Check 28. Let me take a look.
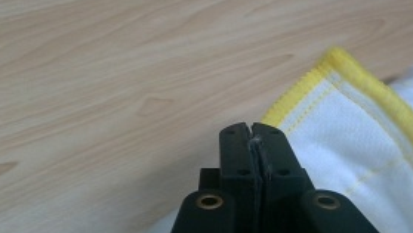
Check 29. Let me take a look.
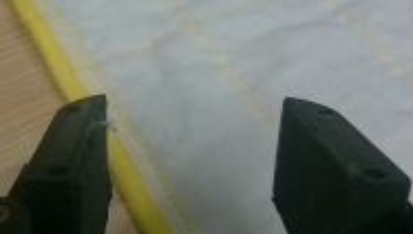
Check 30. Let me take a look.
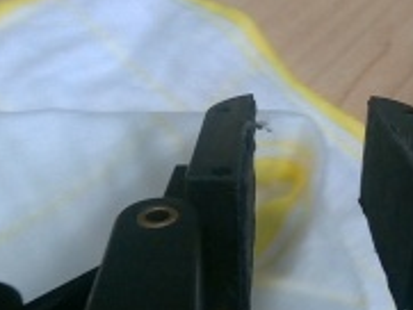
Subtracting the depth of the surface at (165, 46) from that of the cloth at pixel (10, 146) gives -30 mm.
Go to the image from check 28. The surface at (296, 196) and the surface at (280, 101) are 123 mm apart.
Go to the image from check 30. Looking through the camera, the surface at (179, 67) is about 185 mm away.
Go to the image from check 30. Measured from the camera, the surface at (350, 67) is 202 mm away.
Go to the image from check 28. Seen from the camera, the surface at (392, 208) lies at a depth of 153 mm.
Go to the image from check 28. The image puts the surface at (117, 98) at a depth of 185 mm.
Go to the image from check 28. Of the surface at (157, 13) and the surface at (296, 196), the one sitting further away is the surface at (157, 13).
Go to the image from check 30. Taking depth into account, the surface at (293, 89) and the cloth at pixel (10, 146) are 101 mm apart.
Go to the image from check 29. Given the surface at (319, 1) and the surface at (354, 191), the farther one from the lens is the surface at (319, 1).
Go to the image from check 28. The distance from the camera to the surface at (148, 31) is 221 mm.
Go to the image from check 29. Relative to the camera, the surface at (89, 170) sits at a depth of 81 mm.
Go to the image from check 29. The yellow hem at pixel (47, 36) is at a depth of 153 mm.
